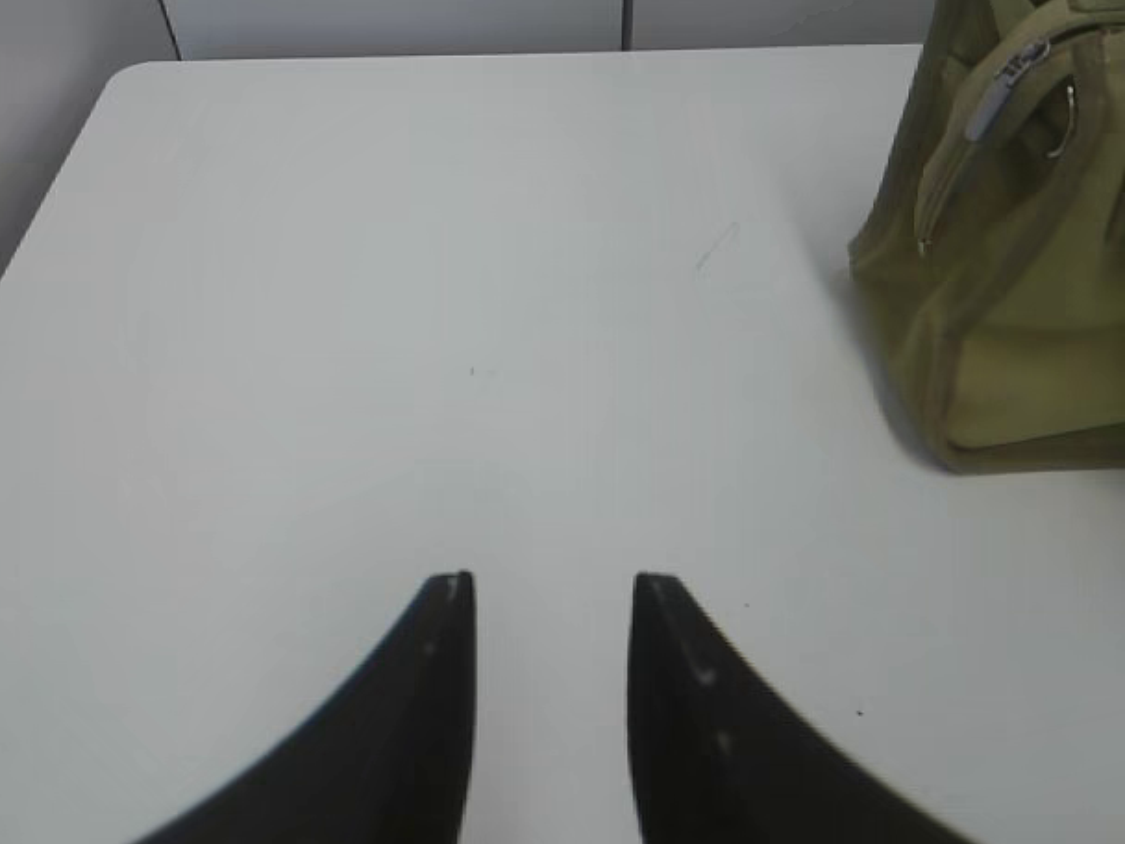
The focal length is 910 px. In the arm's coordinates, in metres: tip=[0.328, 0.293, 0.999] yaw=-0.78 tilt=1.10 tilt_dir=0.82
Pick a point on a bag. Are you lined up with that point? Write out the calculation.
Bag: pixel (987, 254)
Where the gripper would land if lowered vertically: below the image
Gap right in the image: about 0.169 m
Gap up in the image: about 0.235 m
Image right, in the arm's axes = (cos(yaw), sin(yaw)) = (cos(-0.78), sin(-0.78)) = (0.711, -0.703)
Image up, in the arm's axes = (-sin(yaw), cos(yaw)) = (0.703, 0.711)
Move = gap right * image right + gap up * image up = 0.169 * (0.711, -0.703) + 0.235 * (0.703, 0.711) = (0.285, 0.048) m
New position = tip + move = (0.328, 0.293) + (0.285, 0.048) = (0.613, 0.341) m
Distance to move = sqrt(0.285^2 + 0.048^2) = 0.289 m
Lined up (within 0.02 m)? 0.289 >= 0.02, so no
